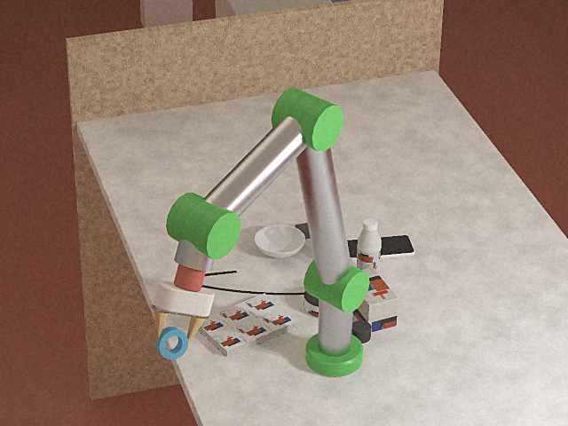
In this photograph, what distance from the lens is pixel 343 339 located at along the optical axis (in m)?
3.357

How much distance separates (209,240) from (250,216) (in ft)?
3.192

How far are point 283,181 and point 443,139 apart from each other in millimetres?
428

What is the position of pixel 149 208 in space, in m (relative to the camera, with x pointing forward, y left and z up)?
(3.869, 0.302, 0.011)

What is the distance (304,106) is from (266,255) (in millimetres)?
786

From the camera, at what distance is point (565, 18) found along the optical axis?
6558mm

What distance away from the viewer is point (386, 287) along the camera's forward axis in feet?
11.507

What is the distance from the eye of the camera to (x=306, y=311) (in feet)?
11.637

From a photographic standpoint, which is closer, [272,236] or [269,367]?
[269,367]

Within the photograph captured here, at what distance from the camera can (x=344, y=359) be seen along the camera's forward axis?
3.367 m

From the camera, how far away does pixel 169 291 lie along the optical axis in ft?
9.533

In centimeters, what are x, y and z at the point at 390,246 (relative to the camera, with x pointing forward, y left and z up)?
(373.9, -23.0, -7.2)

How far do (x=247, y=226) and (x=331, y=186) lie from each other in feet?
2.385

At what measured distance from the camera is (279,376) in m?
3.377

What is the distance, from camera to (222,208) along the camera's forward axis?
9.533ft

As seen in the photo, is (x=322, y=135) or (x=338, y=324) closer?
(x=322, y=135)

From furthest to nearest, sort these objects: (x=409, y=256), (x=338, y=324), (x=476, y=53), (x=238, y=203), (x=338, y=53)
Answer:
(x=476, y=53) → (x=338, y=53) → (x=409, y=256) → (x=338, y=324) → (x=238, y=203)

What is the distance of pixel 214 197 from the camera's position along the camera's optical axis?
2.918 m

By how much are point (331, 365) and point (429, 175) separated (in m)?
0.784

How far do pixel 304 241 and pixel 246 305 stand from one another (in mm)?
247

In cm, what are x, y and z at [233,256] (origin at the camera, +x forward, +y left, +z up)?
(371.4, 10.8, -9.5)

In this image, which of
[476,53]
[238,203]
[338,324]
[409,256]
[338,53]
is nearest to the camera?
[238,203]
